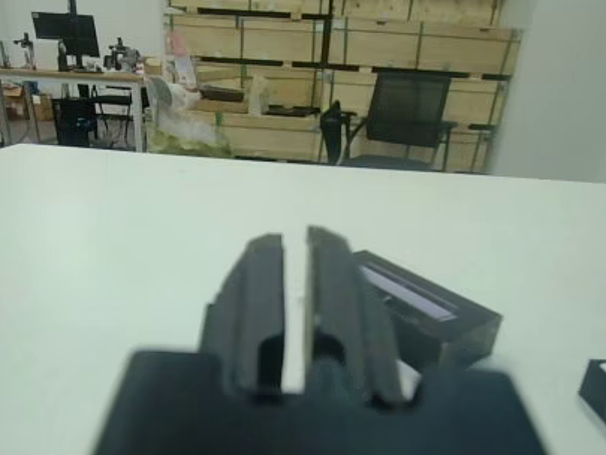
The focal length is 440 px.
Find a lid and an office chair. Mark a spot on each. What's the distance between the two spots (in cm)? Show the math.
Lid: at (425, 312), depth ≈ 23.3 cm
Office chair: at (406, 118), depth ≈ 245.3 cm
Gap across the image ≈ 106.9 cm
Depth gap = 245.3 − 23.3 = 222.0 cm
Straight-line distance = √(gap across the image² + depth gap²) = √(106.9² + 222.0²) = 246.4 cm
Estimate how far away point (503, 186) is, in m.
0.651
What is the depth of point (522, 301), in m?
0.309
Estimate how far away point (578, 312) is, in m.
0.301
